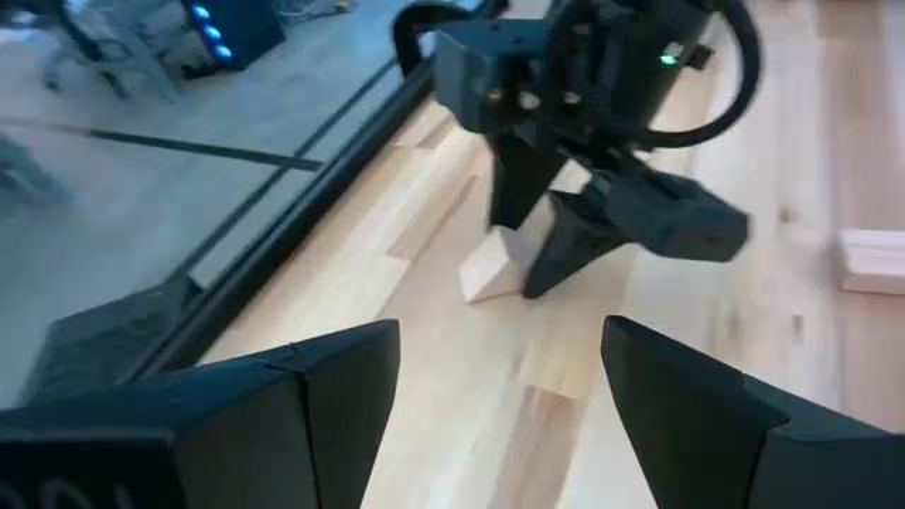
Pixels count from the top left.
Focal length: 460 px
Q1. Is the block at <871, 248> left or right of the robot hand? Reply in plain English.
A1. Relative to my fingers, the block at <871, 248> is on my right.

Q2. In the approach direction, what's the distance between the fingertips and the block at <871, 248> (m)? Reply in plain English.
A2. Only counting the approach direction, the block at <871, 248> is forward of the fingertip plane by 0.116 metres.

